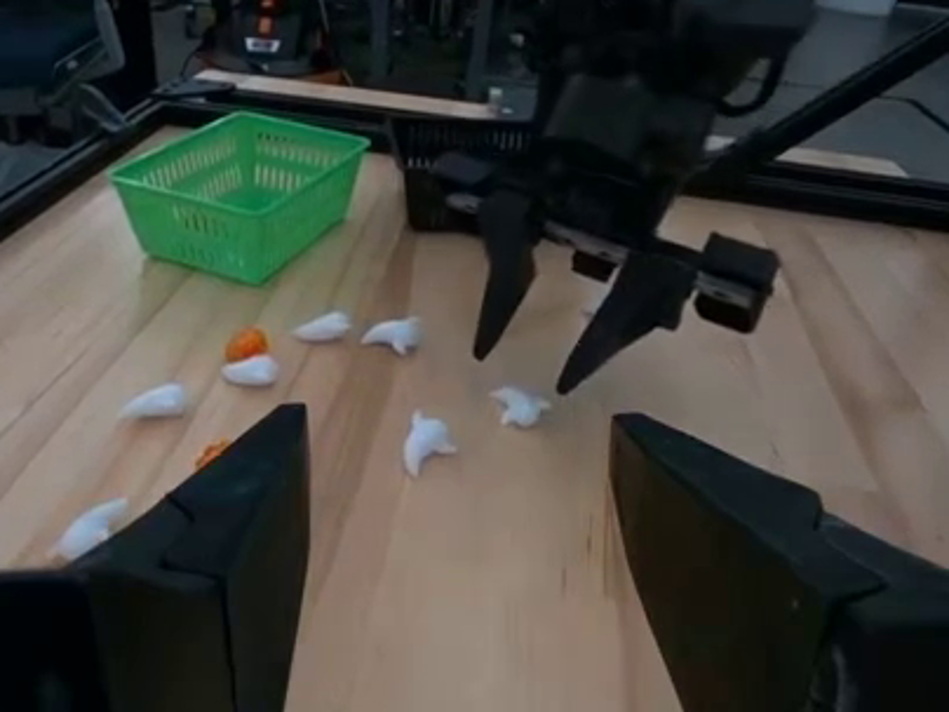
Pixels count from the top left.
Looking at this image, if the gripper moves 0.21 m forward, will the fingertips stop short of the orange pumpkin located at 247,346? Answer: Yes.
On screen, must the green bin located at 252,224 move down or up to reach the orange pumpkin? Answer: Down.
Quick check: does the green bin located at 252,224 need to move right to match the stationary gripper's horizontal position? Answer: Yes.
Horizontally in the image, which side of the orange pumpkin is the gripper on? Answer: Right.
